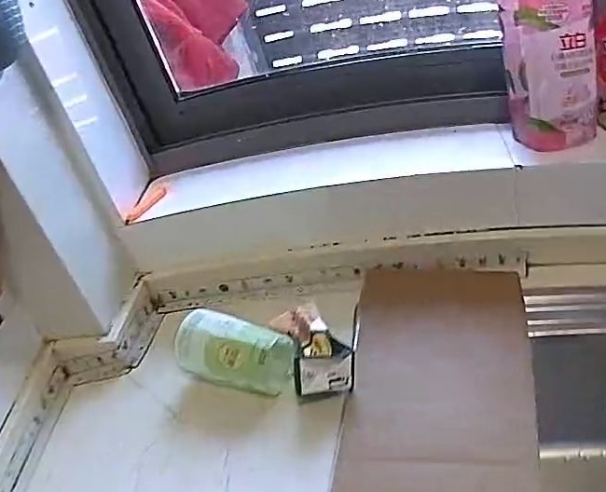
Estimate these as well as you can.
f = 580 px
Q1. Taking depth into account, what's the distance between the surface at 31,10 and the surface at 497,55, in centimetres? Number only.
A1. 51.3

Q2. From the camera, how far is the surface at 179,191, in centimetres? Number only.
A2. 67.6

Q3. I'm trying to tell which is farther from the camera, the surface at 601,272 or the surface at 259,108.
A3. surface at 259,108

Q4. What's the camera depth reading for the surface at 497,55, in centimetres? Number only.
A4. 63.8

